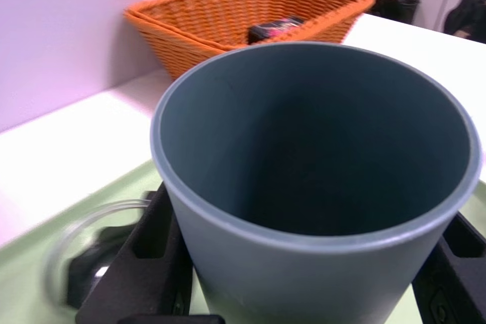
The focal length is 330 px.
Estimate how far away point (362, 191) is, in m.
0.115
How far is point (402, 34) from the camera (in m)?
0.578
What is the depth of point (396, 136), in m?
0.095
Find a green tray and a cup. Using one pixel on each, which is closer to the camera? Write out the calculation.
Green tray: at (0, 314), depth ≈ 19.9 cm
Cup: at (315, 143), depth ≈ 11.7 cm
Compare the depths: 11.7 < 19.9
Closer to the camera: cup
